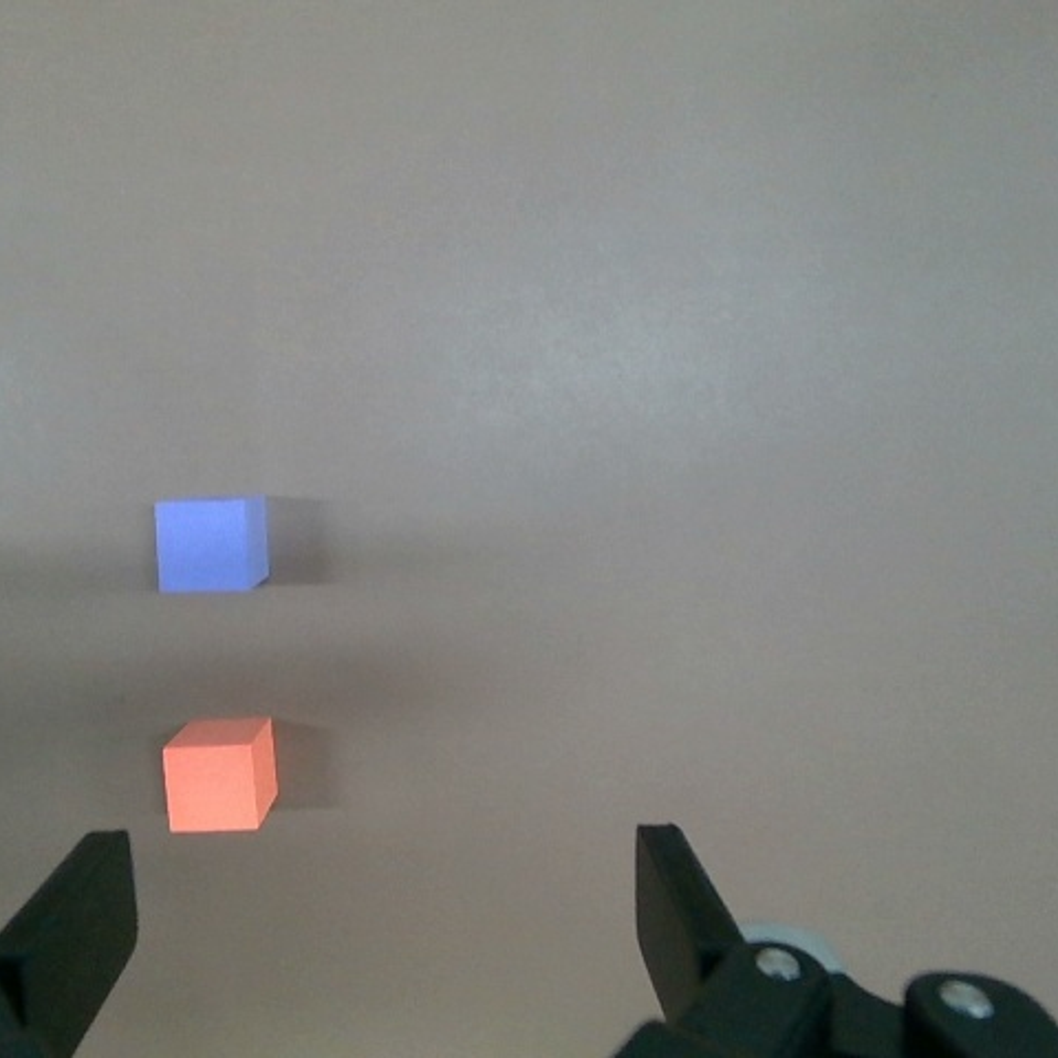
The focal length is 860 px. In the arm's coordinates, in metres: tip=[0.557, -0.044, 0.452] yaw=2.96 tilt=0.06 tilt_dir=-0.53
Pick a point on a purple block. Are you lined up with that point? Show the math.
Purple block: at (210, 543)
Spot straight below the gripper: (457, 554)
Error right in the picture: about -0.160 m
Error up in the picture: about 0.015 m
Picture right, in the arm's axes = (cos(yaw), sin(yaw)) = (cos(2.96), sin(2.96)) = (-0.984, 0.181)
Picture up, in the arm's axes = (-sin(yaw), cos(yaw)) = (-0.181, -0.984)
Move = error right * picture right + error up * picture up = -0.160 * (-0.984, 0.181) + 0.015 * (-0.181, -0.984) = (0.155, -0.044) m
New position = tip + move = (0.557, -0.044) + (0.155, -0.044) = (0.712, -0.088) m
Distance to move = sqrt(0.155^2 + (-0.044)^2) = 0.161 m
Lined up (within 0.02 m)? 0.161 >= 0.02, so no
